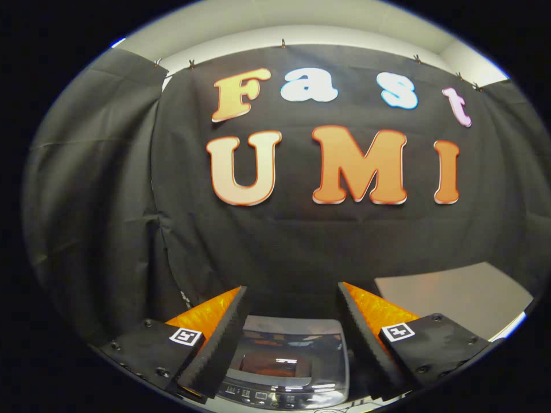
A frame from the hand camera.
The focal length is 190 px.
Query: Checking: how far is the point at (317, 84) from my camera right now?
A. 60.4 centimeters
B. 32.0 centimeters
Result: A.
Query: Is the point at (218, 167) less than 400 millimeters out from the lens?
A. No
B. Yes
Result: A.
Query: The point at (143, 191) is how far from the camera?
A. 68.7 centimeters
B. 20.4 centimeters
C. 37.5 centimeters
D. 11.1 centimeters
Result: A.
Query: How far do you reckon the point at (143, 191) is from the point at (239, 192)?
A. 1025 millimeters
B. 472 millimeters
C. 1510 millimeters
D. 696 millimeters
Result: B.
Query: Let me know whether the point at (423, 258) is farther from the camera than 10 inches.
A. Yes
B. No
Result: A.
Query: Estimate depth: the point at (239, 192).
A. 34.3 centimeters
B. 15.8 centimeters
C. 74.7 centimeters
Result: C.
